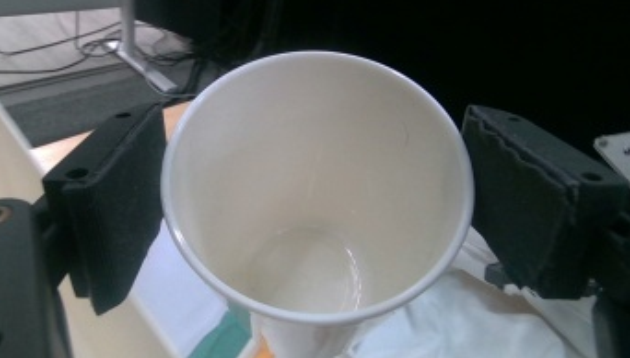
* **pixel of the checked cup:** not in this picture
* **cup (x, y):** (314,194)
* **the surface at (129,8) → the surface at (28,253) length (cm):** 196.8
